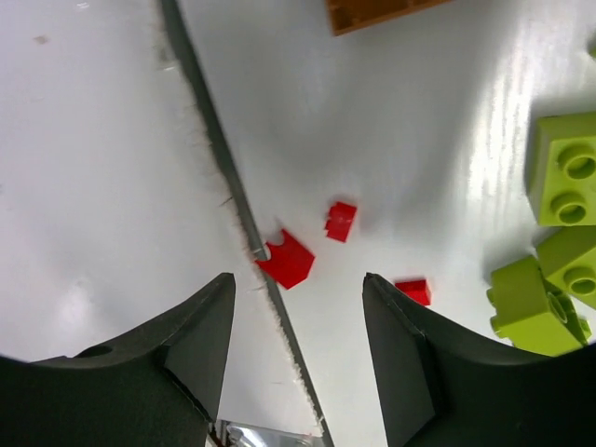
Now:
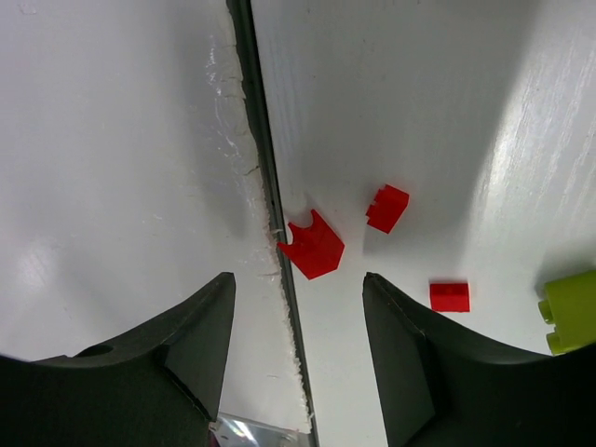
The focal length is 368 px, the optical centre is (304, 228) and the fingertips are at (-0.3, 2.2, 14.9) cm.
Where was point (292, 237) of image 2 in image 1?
[270, 254]
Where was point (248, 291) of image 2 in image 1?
[241, 304]
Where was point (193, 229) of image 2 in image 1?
[187, 256]
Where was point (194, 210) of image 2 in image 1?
[185, 240]
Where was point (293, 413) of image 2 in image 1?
[303, 418]
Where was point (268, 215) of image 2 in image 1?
[246, 237]
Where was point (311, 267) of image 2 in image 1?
[287, 279]
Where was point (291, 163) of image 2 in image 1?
[258, 191]
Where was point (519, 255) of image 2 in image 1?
[462, 250]
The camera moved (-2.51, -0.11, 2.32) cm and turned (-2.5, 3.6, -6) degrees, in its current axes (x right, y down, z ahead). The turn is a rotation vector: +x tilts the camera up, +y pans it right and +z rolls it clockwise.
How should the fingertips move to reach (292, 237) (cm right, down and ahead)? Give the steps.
Same point in image 1: (270, 254)
Lens distortion: small
Without the rotation = (270, 254) rotated by (2.5, -3.6, 6) degrees = (245, 233)
Disparity in x = 245 - 292 = -47 px
Pixels from centre = 245 - 304 = -59 px
Depth = (focal length × move right - pixels from centre × move ahead) / disparity = (368 × (-2.51) - (-59) × 2.32) / (-47) = (-923.68 - (-136.88)) / (-47) = -786.8 / (-47) = 16.7 cm
Right of the camera = (x - centre x) × depth / focal length = (292 - 304) × 16.7 / 368 = -0.5 cm
Down from the camera = (y - centre y) × depth / focal length = (237 - 228) × 16.7 / 368 = 0.4 cm
Offset = (right, down, depth) - fingertips = (-0.5, 0.4, 16.7) - (-0.3, 2.2, 14.9) = (-0.2, -1.8, 1.8) cm
Between the fingers? no
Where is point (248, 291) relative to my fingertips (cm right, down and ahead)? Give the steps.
Same point in image 1: (241, 304)
Lens distortion: small
Without the rotation = (241, 304) rotated by (2.5, -3.6, 6) degrees = (211, 280)
Disparity in x = 211 - 248 = -37 px
Pixels from centre = 211 - 304 = -93 px
Depth = (focal length × move right - pixels from centre × move ahead) / disparity = (368 × (-2.51) - (-93) × 2.32) / (-37) = (-923.68 - (-215.76)) / (-37) = -707.92 / (-37) = 19.1 cm
Right of the camera = (x - centre x) × depth / focal length = (248 - 304) × 19.1 / 368 = -2.9 cm
Down from the camera = (y - centre y) × depth / focal length = (291 - 228) × 19.1 / 368 = 3.3 cm
Offset = (right, down, depth) - fingertips = (-2.9, 3.3, 19.1) - (-0.3, 2.2, 14.9) = (-2.6, 1.1, 4.2) cm
Between the fingers? no
